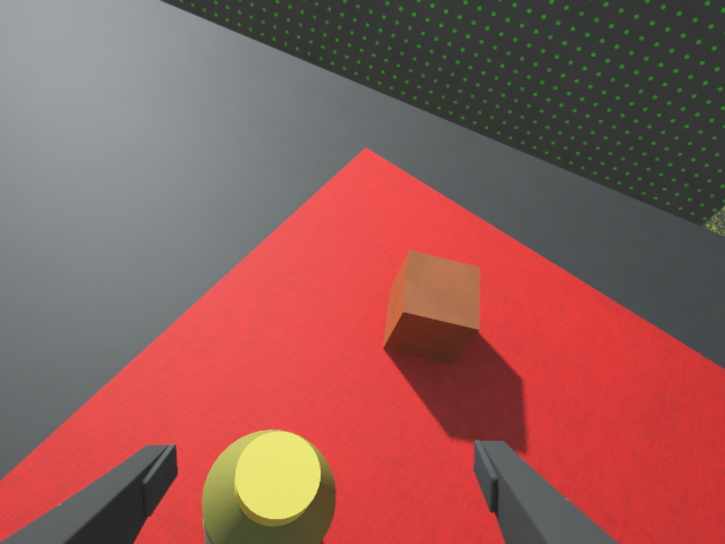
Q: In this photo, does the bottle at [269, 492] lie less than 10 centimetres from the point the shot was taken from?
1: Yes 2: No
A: 2: No
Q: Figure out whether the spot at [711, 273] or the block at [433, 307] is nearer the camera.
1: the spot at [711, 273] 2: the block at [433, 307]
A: 2: the block at [433, 307]
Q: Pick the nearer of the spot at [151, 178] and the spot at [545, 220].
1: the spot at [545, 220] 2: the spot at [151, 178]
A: 2: the spot at [151, 178]
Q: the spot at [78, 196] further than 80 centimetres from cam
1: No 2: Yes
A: 1: No
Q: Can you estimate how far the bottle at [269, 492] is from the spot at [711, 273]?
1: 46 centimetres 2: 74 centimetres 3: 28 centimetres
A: 1: 46 centimetres
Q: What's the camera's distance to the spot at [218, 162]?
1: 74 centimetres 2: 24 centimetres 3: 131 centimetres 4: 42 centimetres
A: 4: 42 centimetres
